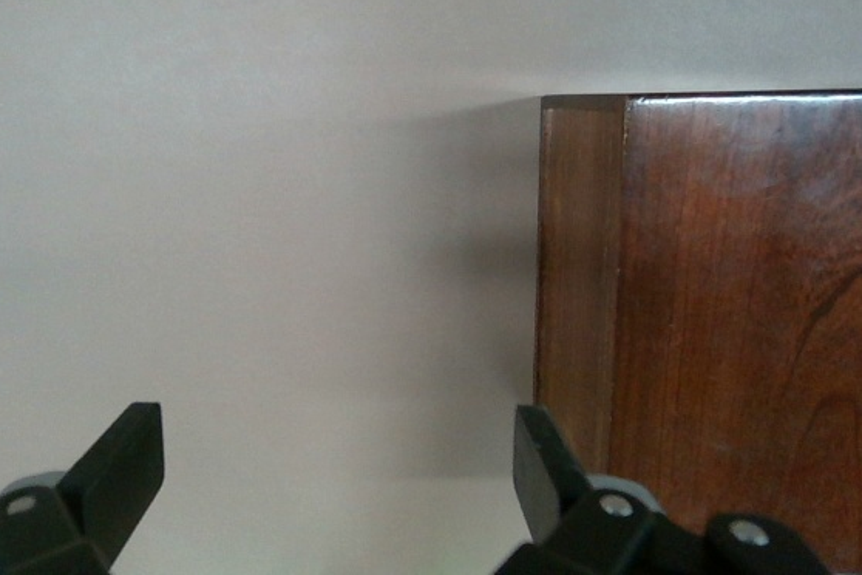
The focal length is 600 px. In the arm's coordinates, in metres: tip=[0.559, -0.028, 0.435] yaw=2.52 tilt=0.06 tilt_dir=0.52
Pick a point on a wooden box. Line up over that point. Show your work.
Wooden box: at (702, 326)
Going straight down, the gripper lands at: (377, 209)
Offset right in the image ≈ 0.220 m
Offset up in the image ≈ -0.051 m
Image right, in the arm's axes = (cos(yaw), sin(yaw)) = (cos(2.52), sin(2.52)) = (-0.813, 0.582)
Image up, in the arm's axes = (-sin(yaw), cos(yaw)) = (-0.582, -0.813)
Move = offset right × image right + offset up × image up = 0.220 × (-0.813, 0.582) + (-0.051) × (-0.582, -0.813) = (-0.149, 0.170) m
Target = tip + move = (0.559, -0.028) + (-0.149, 0.170) = (0.410, 0.142) m
Length of the move = √((-0.149)² + 0.170²) = 0.226 m
Lined up to begin with (within 0.02 m)? 0.226 ≥ 0.02, so no
